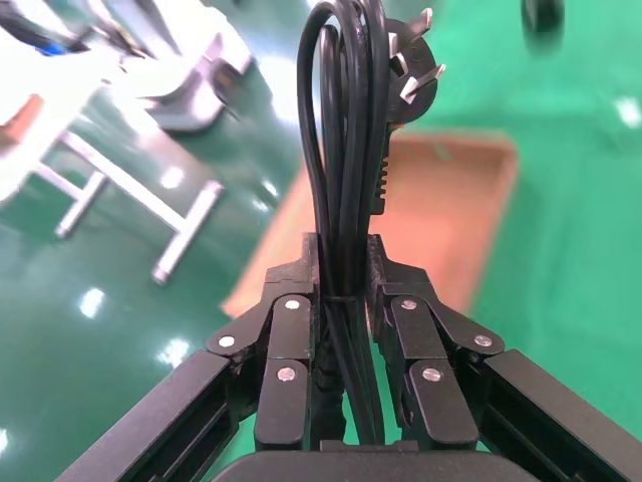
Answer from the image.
Tell me: the box at (457, 192) or point (573, 373), which is nearer the camera?
Answer: point (573, 373)
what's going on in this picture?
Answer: a black robot gripper is holding a bundled black power cord with its plug at the top, above a green surface with a blurry orange-ish box or tray behind it.
Figure out whether point (180, 101) or point (483, 145) is nearer the camera.
Answer: point (483, 145)
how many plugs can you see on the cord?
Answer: just one
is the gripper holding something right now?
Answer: yes, it is
is point (495, 184) closer than 70 centimeters to the camera
Answer: yep
Are the camera and point (457, 171) separated by more than 100 centimeters?
Answer: nope
